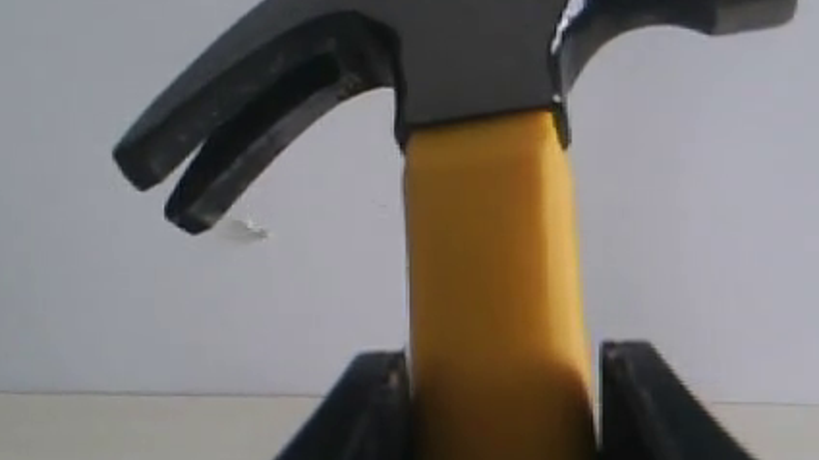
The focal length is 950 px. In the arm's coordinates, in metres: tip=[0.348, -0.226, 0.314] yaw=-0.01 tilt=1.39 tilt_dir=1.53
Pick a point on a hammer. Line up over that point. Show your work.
Hammer: pixel (480, 244)
Going straight down, the gripper lands at: (504, 415)
Gap right in the picture ≈ -0.008 m
Gap up in the picture ≈ 0.001 m
Picture right, in the arm's axes = (cos(yaw), sin(yaw)) = (cos(-0.01), sin(-0.01)) = (1.000, -0.010)
Picture up, in the arm's axes = (-sin(yaw), cos(yaw)) = (0.010, 1.000)
Move = gap right × picture right + gap up × picture up = -0.008 × (1.000, -0.010) + 0.001 × (0.010, 1.000) = (-0.008, 0.001) m
Target = tip + move = (0.348, -0.226) + (-0.008, 0.001) = (0.340, -0.225) m
Length of the move = √((-0.008)² + 0.001²) = 0.008 m
Lined up before moving (within 0.02 m)? 0.008 < 0.02, so yes
